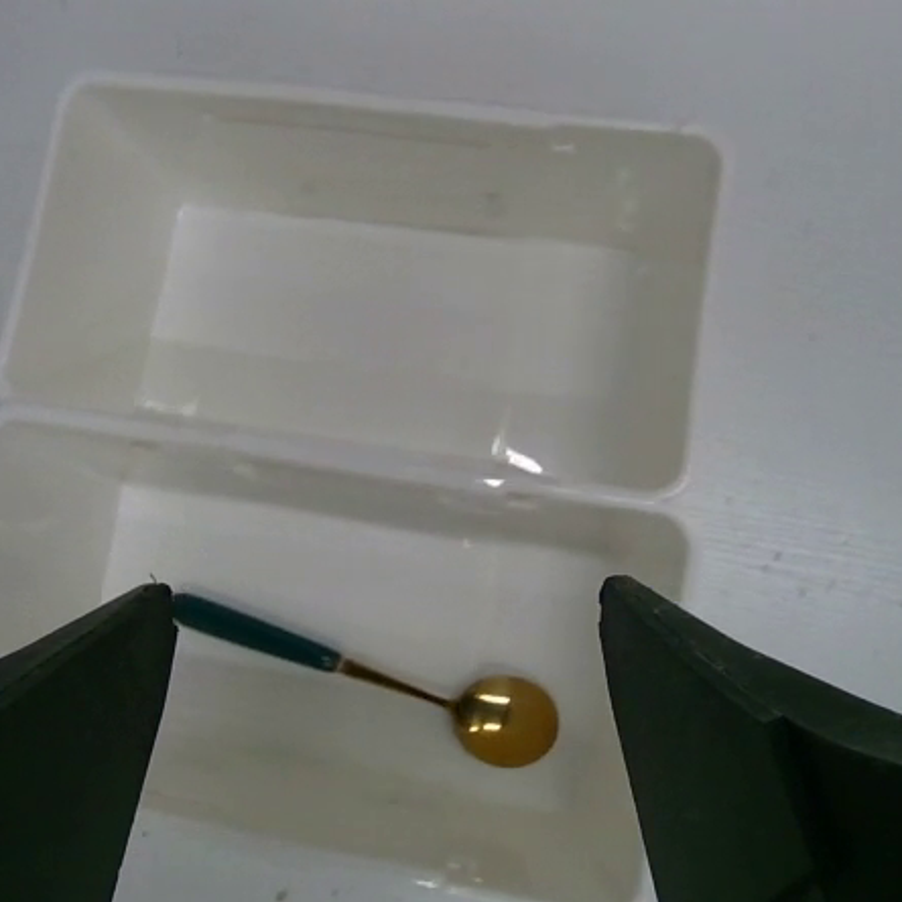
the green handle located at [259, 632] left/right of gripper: Left.
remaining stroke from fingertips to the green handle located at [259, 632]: 11 centimeters.
